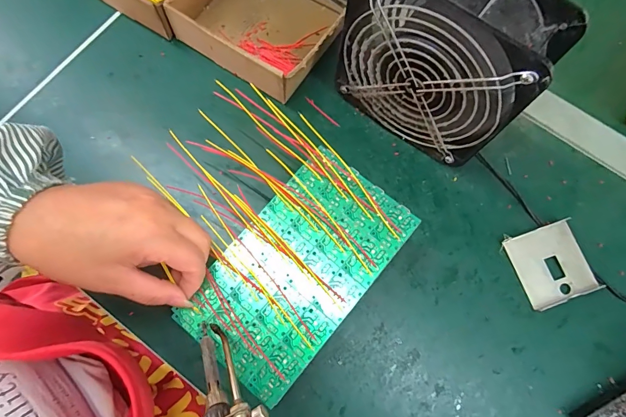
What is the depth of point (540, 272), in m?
0.332
